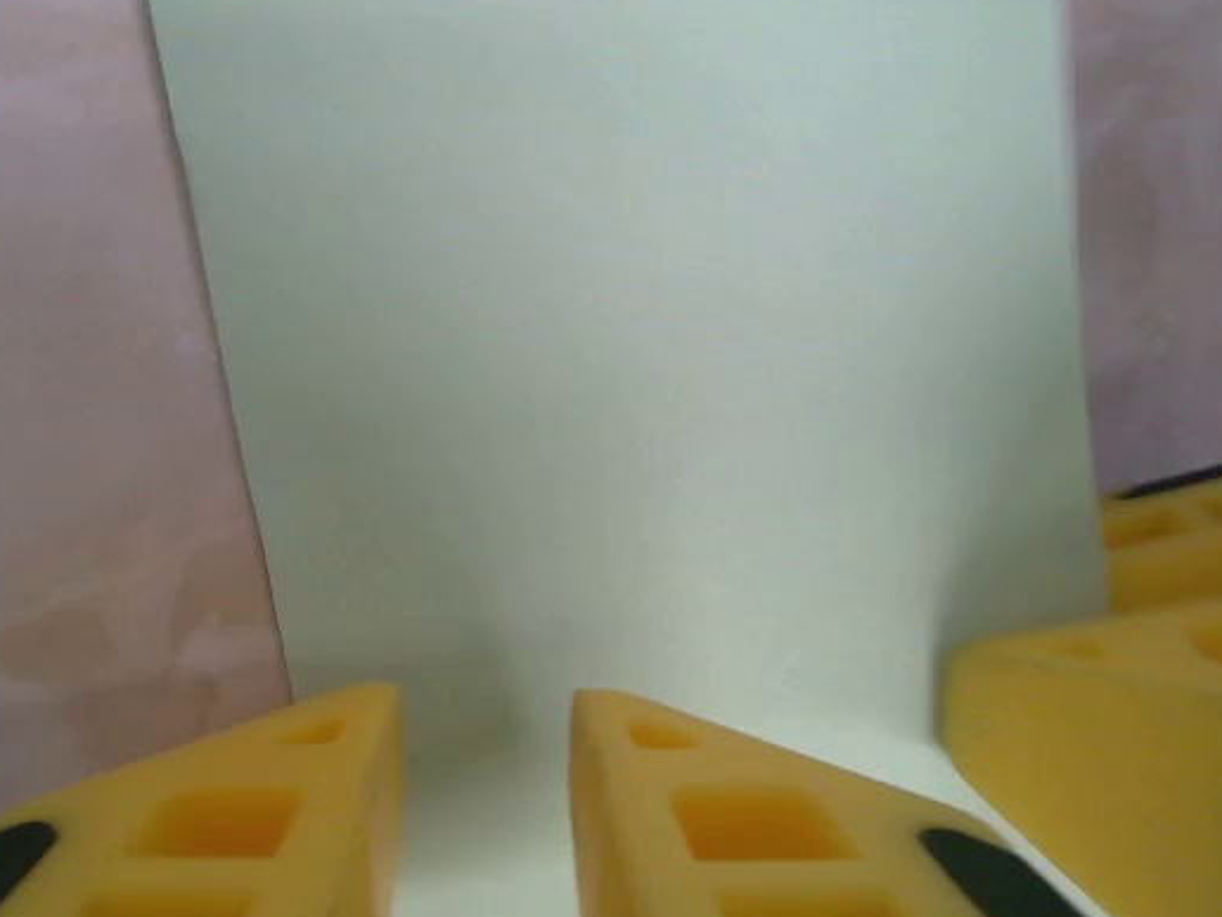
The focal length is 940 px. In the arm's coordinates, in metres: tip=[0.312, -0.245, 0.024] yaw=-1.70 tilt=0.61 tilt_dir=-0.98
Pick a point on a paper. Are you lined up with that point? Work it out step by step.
Paper: at (635, 219)
Where the gripper would land if lowered straight down: (444, 694)
Error right in the image ~ 0.023 m
Error up in the image ~ 0.053 m
Image right, in the arm's axes = (cos(yaw), sin(yaw)) = (cos(-1.70), sin(-1.70)) = (-0.129, -0.992)
Image up, in the arm's axes = (-sin(yaw), cos(yaw)) = (0.992, -0.129)
Move = error right * image right + error up * image up = 0.023 * (-0.129, -0.992) + 0.053 * (0.992, -0.129) = (0.050, -0.030) m
Goal = tip + move = (0.312, -0.245) + (0.050, -0.030) = (0.362, -0.275) m
Length of the move = sqrt(0.050**2 + (-0.030)**2) = 0.058 m
Lined up (within 0.02 m)? 0.058 >= 0.02, so no
